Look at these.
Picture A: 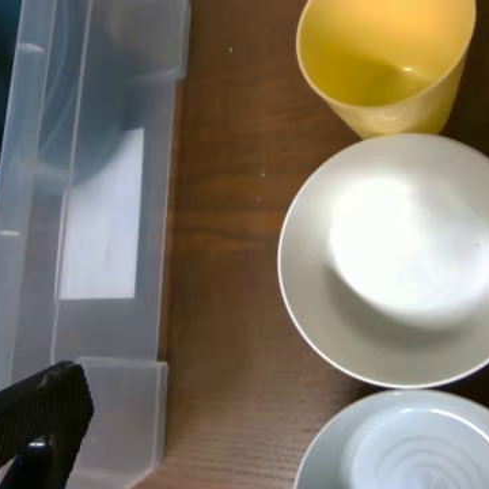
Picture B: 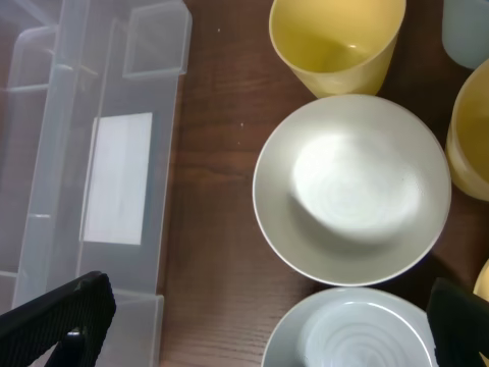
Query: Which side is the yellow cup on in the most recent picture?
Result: right
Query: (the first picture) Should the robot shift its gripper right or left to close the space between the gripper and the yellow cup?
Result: right
